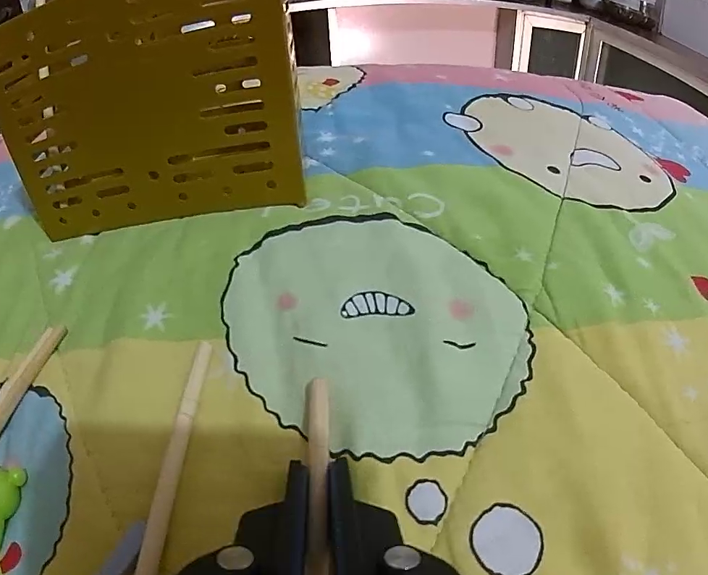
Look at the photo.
Tell me how far into the scene the wooden chopstick at (317,431) sits, measured from the camera. In inches, please. No need to be exact. Tell me briefly.
=> 5 in or so.
Tell me how far into the scene the cartoon-print quilt at (603,387) sits, measured from the camera. In inches, please. No need to be exact. Tell me briefly.
=> 5 in or so.
Tell me how far into the scene point (9,279) sits, measured from the camera. In inches, please. No need to be exact. Tell me briefly.
=> 7 in or so.
Tell me how far into the scene point (522,28) sits, measured from the camera. In inches, please. No need to be exact. Tell me briefly.
=> 44 in or so.
Tell me how far into the scene point (197,294) sits, measured from the camera. In inches, please. No need to be exact. Tell me briefly.
=> 7 in or so.
Tell me how far into the scene point (531,553) sits, measured from the camera. In inches, please. No need to be exact. Tell me briefly.
=> 4 in or so.
distance camera point (260,213)
In inches, please. No need to be exact. Tell me briefly.
=> Somewhere near 8 in.
Say the depth of point (423,145). In inches, please. No need to be exact. Tell me briefly.
=> Somewhere near 10 in.
